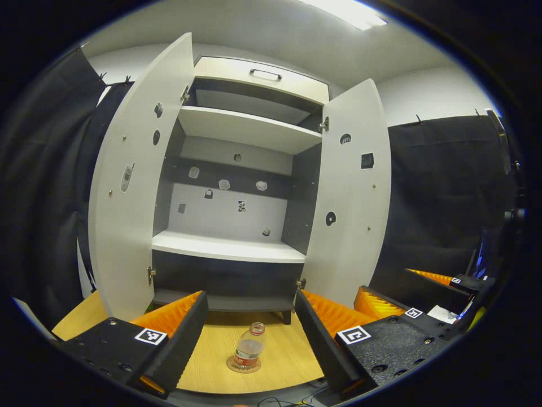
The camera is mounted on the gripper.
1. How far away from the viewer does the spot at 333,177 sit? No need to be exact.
It's about 473 millimeters away.
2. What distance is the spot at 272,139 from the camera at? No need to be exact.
Around 659 millimeters.
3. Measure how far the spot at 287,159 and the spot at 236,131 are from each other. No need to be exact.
My estimate is 280 millimeters.
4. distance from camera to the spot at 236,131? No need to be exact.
I'd say 624 millimeters.
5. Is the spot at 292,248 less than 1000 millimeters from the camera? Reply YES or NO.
YES
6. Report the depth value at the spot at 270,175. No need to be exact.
It's about 776 millimeters away.
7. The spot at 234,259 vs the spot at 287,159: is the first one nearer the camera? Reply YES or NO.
YES
